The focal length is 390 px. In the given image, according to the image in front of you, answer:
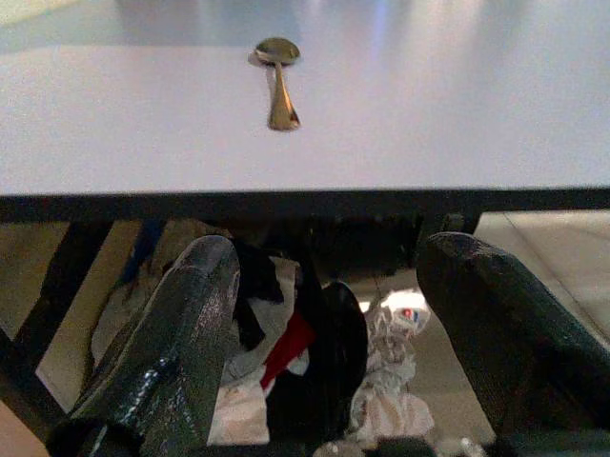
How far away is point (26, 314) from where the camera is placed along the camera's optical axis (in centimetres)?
41.9

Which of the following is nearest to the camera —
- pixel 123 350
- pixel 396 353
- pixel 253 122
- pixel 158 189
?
pixel 123 350

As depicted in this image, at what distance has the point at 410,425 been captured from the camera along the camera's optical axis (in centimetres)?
78.7

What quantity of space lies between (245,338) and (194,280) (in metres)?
0.623

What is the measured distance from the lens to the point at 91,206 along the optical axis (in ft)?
0.555

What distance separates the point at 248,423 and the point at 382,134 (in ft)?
1.684

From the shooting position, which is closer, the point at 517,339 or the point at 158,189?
the point at 517,339

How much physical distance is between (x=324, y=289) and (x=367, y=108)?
2.173 ft

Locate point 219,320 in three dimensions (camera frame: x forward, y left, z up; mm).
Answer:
(81, 18, -20)

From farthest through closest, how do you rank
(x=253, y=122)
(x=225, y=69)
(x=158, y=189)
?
(x=225, y=69) → (x=253, y=122) → (x=158, y=189)

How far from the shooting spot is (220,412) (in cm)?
57.8

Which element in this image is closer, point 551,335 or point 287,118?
point 551,335

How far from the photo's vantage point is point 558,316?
0.209 feet

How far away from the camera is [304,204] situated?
7.04 inches

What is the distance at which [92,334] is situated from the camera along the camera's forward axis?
58.9 centimetres

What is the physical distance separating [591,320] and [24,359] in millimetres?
1212

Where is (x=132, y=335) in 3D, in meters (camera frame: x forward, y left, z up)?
(0.064, 0.029, -0.018)

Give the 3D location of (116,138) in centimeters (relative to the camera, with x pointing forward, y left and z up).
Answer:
(20.1, 9.9, 4.6)

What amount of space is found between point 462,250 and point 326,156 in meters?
0.119

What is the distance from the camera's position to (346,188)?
0.577 feet

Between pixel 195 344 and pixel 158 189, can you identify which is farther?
pixel 158 189

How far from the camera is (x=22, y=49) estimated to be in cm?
31.7

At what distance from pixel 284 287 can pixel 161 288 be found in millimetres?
684
